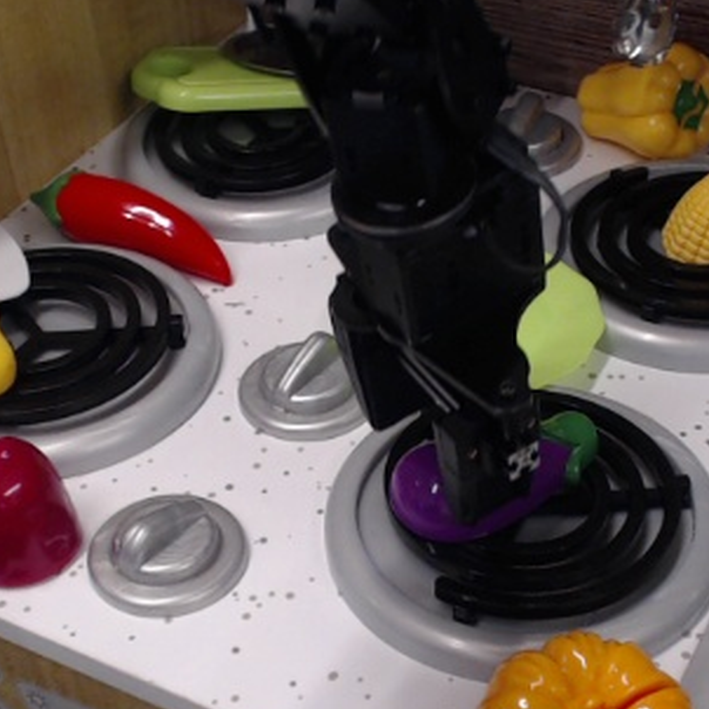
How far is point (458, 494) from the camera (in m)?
0.42
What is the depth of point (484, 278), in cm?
39.9
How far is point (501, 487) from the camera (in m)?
0.43
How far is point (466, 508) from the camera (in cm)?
42.6
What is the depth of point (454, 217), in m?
0.37
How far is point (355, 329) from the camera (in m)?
0.44
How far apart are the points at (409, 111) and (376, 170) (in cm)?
2.2
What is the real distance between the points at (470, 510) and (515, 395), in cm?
4.9
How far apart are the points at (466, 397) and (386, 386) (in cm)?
5.9
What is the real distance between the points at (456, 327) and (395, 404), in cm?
7.3
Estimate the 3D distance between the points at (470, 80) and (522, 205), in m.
0.05
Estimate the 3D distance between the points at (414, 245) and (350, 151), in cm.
3.0
